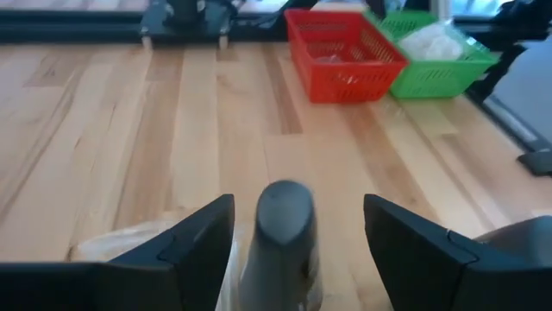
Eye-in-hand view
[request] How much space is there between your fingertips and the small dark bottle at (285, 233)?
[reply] Approximately 0.02 m.
